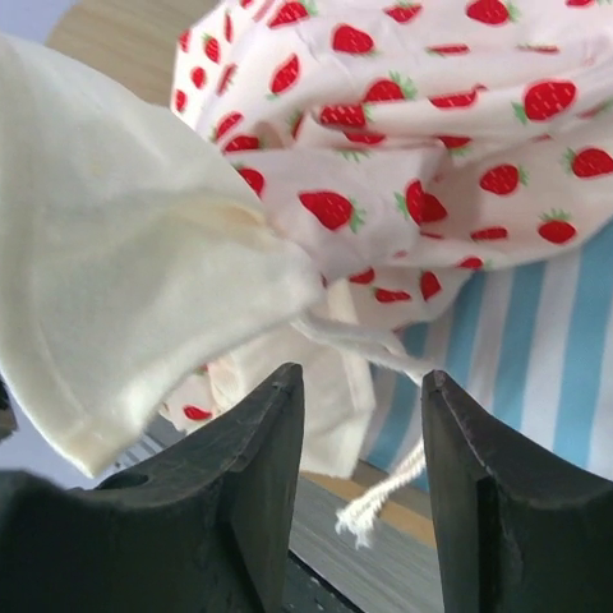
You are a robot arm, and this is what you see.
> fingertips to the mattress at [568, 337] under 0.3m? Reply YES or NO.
YES.
